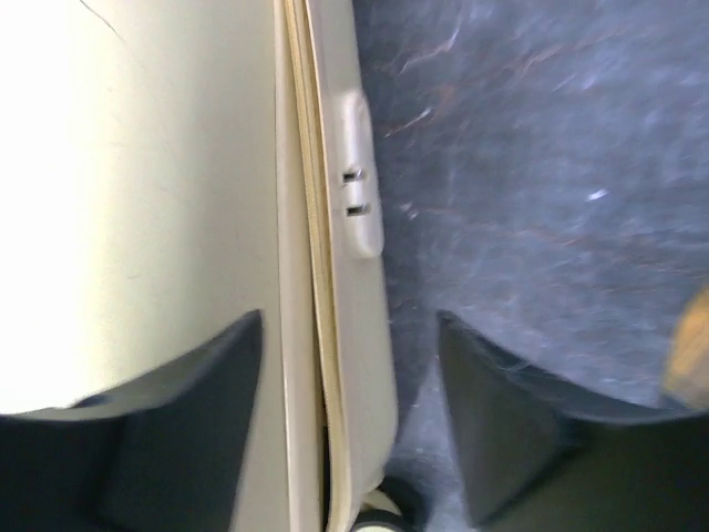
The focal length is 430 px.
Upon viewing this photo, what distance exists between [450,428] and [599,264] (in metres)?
0.17

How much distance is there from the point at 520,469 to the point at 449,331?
2.23 inches

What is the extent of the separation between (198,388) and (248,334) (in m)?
0.03

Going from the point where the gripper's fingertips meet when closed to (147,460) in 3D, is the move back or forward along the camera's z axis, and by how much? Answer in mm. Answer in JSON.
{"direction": "back", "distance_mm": 94}

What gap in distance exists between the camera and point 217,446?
0.08 m

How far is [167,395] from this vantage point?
78 mm

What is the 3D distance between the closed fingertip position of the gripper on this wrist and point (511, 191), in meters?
0.15

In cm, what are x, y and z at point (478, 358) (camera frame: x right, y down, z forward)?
(2.9, 2.1, 10.0)

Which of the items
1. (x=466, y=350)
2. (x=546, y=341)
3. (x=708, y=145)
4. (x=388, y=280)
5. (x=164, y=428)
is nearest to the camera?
(x=164, y=428)

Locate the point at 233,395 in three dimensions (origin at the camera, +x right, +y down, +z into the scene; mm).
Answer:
(-26, 28, 94)

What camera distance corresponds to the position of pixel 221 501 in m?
0.09

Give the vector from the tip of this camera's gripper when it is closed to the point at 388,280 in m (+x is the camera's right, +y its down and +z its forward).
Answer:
(0.025, -0.007, 0.151)

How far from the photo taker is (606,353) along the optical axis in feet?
0.79

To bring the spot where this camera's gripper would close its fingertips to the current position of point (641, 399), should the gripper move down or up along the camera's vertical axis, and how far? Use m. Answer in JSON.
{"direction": "down", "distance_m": 0.056}

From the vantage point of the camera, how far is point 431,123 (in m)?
0.27

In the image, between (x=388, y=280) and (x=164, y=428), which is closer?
(x=164, y=428)

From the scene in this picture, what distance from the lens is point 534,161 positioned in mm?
244

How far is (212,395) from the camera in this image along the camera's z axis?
81 mm

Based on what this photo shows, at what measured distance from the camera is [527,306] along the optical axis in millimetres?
258

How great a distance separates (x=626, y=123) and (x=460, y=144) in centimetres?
8.7

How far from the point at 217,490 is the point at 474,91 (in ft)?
0.81

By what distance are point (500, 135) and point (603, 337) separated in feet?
0.42

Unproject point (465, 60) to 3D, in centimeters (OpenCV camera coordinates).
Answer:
(6.6, -12.3, 25.5)

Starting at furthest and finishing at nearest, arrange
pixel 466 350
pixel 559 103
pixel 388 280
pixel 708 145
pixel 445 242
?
pixel 388 280 > pixel 445 242 > pixel 559 103 > pixel 708 145 > pixel 466 350

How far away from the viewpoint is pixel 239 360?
99 millimetres

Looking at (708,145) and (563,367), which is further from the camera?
(563,367)

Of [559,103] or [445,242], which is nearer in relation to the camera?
[559,103]
